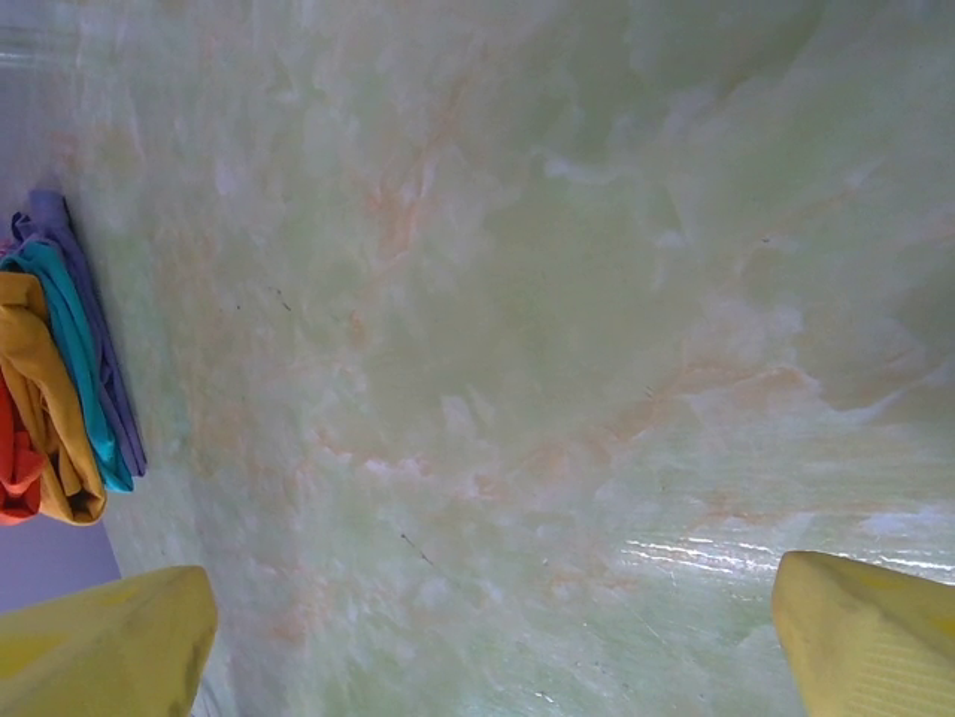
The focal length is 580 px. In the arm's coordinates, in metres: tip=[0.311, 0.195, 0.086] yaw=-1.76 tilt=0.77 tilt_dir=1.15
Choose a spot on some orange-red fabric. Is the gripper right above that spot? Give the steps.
Orange-red fabric: at (21, 463)
Where the gripper would land: (689, 445)
Offset right in the picture ~ -0.425 m
Offset up in the picture ~ -0.105 m
Picture right, in the arm's axes = (cos(yaw), sin(yaw)) = (cos(-1.76), sin(-1.76)) = (-0.188, -0.982)
Picture up, in the arm's axes = (-sin(yaw), cos(yaw)) = (0.982, -0.188)
Move = offset right * picture right + offset up * picture up = -0.425 * (-0.188, -0.982) + (-0.105) * (0.982, -0.188) = (-0.023, 0.437) m
Target = tip + move = (0.311, 0.195) + (-0.023, 0.437) = (0.288, 0.632) m
Length of the move = sqrt((-0.023)**2 + 0.437**2) = 0.438 m
Lined up (within 0.02 m)? 0.438 >= 0.02, so no
